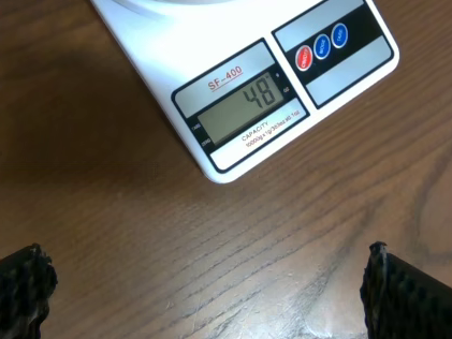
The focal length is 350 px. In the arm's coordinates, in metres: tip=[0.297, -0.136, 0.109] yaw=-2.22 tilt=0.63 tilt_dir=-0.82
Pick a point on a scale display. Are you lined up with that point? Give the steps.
Scale display: pixel (239, 106)
Where the gripper would land if lowered straight down: (185, 236)
Offset right in the picture ≈ 0.029 m
Offset up in the picture ≈ 0.076 m
Picture right, in the arm's axes = (cos(yaw), sin(yaw)) = (cos(-2.22), sin(-2.22)) = (-0.605, -0.797)
Picture up, in the arm's axes = (-sin(yaw), cos(yaw)) = (0.797, -0.605)
Move = offset right * picture right + offset up * picture up = 0.029 * (-0.605, -0.797) + 0.076 * (0.797, -0.605) = (0.043, -0.069) m
New position = tip + move = (0.297, -0.136) + (0.043, -0.069) = (0.340, -0.205) m
Distance to move = sqrt(0.043^2 + (-0.069)^2) = 0.081 m
Lined up (within 0.02 m)? 0.081 >= 0.02, so no
